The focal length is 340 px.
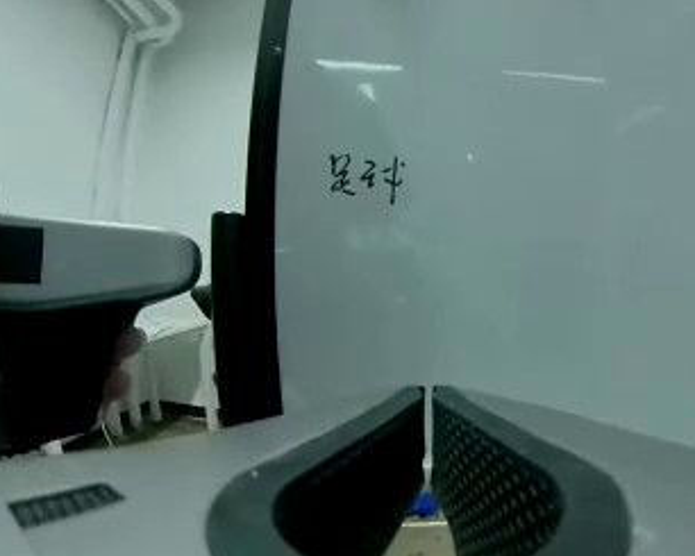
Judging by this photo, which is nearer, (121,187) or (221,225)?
(221,225)

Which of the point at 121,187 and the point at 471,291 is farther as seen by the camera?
the point at 121,187

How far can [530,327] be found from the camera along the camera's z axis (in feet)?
0.677

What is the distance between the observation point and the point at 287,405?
229 millimetres

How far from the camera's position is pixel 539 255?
0.663 ft

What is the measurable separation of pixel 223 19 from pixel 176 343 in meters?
2.322

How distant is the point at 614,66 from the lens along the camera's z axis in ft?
0.591

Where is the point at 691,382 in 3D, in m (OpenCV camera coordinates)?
(0.270, 0.098, 0.190)

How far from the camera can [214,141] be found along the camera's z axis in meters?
2.202

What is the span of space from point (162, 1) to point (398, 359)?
288.0 centimetres

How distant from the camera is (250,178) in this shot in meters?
0.220

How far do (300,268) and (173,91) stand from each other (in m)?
2.721

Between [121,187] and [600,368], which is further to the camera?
[121,187]

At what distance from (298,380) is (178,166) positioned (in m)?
2.466

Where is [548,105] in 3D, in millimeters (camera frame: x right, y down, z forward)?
(137, -120, 192)

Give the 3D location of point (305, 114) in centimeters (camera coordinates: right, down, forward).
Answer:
(-3.1, -10.7, 21.5)

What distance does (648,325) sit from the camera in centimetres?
19.4

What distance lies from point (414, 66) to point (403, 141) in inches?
2.19

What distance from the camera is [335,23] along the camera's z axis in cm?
20.7

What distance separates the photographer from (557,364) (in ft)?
0.673
